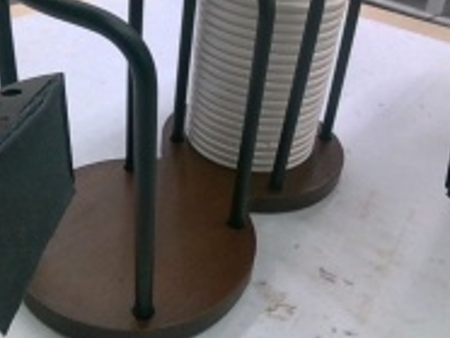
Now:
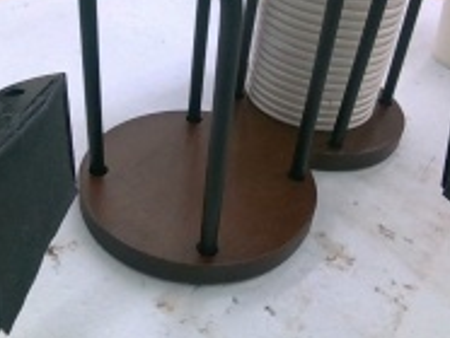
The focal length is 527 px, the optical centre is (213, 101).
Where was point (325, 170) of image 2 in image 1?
[265, 213]
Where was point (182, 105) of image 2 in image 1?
[120, 152]
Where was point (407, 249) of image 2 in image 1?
[348, 292]
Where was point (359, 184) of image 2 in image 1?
[300, 225]
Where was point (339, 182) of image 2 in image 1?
[280, 224]
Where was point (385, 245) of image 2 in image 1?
[326, 289]
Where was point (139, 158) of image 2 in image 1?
[74, 214]
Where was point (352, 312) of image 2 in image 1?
out of view
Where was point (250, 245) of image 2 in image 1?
[187, 303]
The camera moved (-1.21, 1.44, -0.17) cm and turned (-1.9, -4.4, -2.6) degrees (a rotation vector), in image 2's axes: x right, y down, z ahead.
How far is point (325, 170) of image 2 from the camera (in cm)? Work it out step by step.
Match in image 1: (265, 213)
Lens distortion: small
With the camera's turn undone = (265, 213) rotated by (1.9, 4.4, 2.6) degrees = (301, 199)
Shift in y = 199 - 170 = 29 px
Pixels from centre = 199 - 101 = 98 px
Depth = (focal length * move down - pixels from centre * move ahead) / shift = (527 * 1.44 - 98 * (-0.17)) / 29 = (758.88 - (-16.66)) / 29 = 775.54 / 29 = 26.7 cm
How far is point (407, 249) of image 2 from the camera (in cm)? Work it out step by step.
Match in image 1: (348, 292)
Lens distortion: small
With the camera's turn undone = (348, 292) rotated by (1.9, 4.4, 2.6) degrees = (382, 283)
Shift in y = 283 - 249 = 34 px
Pixels from centre = 283 - 101 = 182 px
Depth = (focal length * move down - pixels from centre * move ahead) / shift = (527 * 1.44 - 182 * (-0.17)) / 34 = (758.88 - (-30.94)) / 34 = 789.82 / 34 = 23.2 cm
